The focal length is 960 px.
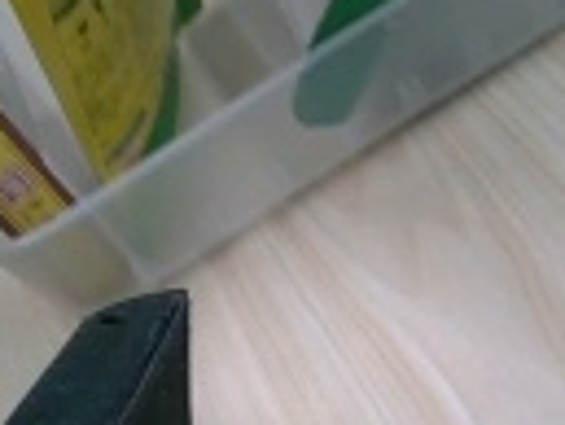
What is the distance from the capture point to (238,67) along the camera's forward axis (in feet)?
1.217

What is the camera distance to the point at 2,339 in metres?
0.325

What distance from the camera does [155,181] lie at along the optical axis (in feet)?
0.891

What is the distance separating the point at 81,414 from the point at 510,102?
248mm

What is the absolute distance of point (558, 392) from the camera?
232mm

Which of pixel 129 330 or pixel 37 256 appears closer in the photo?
pixel 129 330

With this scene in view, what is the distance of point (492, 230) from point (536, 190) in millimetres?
18

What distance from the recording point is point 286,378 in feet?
0.879

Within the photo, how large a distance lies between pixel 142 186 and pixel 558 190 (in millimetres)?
119

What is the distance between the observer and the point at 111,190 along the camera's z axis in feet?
0.876

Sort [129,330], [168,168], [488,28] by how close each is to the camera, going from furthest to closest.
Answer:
[488,28] → [168,168] → [129,330]

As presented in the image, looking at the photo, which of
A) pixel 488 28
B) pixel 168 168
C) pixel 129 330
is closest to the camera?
pixel 129 330

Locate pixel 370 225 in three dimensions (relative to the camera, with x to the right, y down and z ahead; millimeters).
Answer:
(27, 4, 294)

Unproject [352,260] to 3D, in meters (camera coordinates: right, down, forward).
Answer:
(0.021, 0.015, 0.287)

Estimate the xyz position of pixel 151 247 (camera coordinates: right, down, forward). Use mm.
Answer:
(-39, 11, 292)

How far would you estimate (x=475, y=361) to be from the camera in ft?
0.810

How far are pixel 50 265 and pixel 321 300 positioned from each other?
7.9 cm

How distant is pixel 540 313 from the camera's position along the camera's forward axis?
248mm

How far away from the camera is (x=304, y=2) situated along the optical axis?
0.381 m

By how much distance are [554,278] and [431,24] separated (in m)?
0.083

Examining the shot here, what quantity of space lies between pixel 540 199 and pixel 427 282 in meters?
0.041

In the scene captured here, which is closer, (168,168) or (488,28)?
(168,168)
